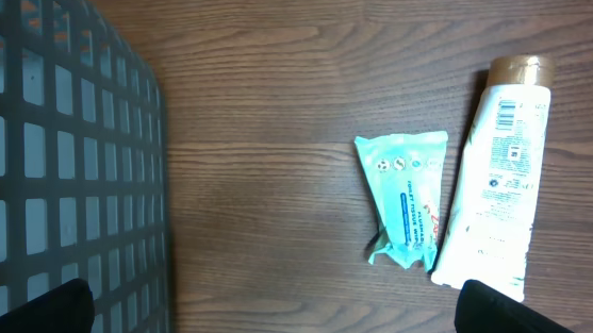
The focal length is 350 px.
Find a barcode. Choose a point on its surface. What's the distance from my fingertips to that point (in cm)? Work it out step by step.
Where the fingertips would meet: pixel (265, 299), depth ≈ 9.5 cm
Barcode: pixel (507, 105), depth ≈ 29.3 cm
Forward = object depth - fingertip depth = 29.3 - 9.5 = 19.8 cm
Right of the fingertips ≈ 20.5 cm
Down from the fingertips ≈ -9.4 cm
Total distance = sqrt(forward^2 + right^2 + down^2) = sqrt(19.8^2 + 20.5^2 + (-9.4)^2) = 30.0 cm
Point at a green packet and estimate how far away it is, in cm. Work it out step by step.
Pixel: (400, 157)
Opposite edges: (401, 135), (409, 265)
Size in the image = sqrt((409 - 401)^2 + (265 - 135)^2) = 130 px
Physical size ≈ 12.0 cm
Depth = focal length * physical size / size in the image = 350 * 12.0 / 130 = 32.3 cm
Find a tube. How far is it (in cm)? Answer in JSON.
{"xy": [486, 246], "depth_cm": 30.5}
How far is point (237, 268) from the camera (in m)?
0.36
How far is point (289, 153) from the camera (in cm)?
36.0
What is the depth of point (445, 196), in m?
0.34
